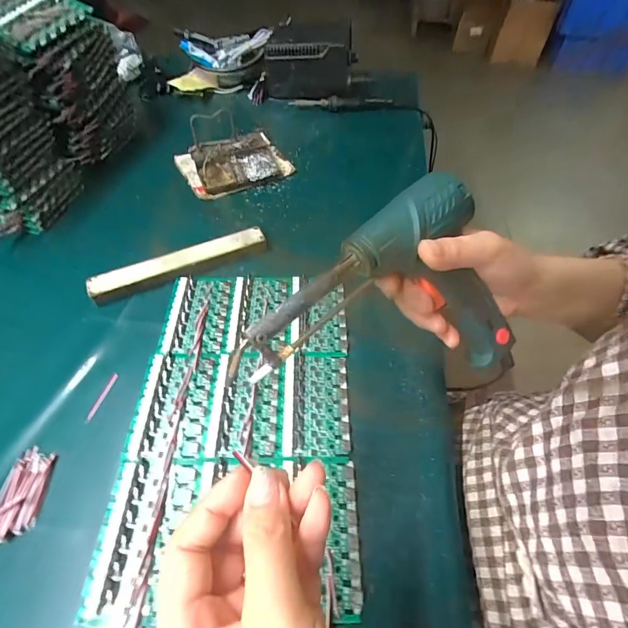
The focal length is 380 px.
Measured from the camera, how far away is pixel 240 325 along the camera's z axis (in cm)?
38.9

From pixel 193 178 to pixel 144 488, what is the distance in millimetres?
418

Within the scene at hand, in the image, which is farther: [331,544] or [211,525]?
[331,544]

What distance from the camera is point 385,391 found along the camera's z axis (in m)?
0.353

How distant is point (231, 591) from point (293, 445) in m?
0.145

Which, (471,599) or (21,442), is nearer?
(471,599)

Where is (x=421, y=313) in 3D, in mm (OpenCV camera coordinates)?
(75, 0, 264)

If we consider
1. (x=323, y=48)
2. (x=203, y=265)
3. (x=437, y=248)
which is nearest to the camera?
(x=437, y=248)

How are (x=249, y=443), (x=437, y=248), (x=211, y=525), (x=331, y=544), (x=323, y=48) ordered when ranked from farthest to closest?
(x=323, y=48) → (x=249, y=443) → (x=331, y=544) → (x=437, y=248) → (x=211, y=525)

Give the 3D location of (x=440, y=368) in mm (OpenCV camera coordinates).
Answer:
(121, 52, 361)

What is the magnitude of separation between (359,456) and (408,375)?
91mm

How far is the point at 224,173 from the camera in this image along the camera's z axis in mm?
545

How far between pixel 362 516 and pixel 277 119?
61.2 cm

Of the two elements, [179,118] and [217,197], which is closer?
[217,197]

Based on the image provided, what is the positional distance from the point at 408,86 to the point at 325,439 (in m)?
0.671

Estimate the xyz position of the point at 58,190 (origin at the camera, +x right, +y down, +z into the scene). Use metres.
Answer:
(-0.335, -0.162, 0.495)

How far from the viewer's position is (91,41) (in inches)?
19.20

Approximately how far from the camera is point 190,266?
42.8 cm

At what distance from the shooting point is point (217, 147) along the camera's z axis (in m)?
0.554

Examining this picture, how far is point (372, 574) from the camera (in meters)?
0.266

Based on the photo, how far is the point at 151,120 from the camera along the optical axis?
0.626m

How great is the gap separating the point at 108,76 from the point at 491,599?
742 mm

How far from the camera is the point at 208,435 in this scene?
322 millimetres
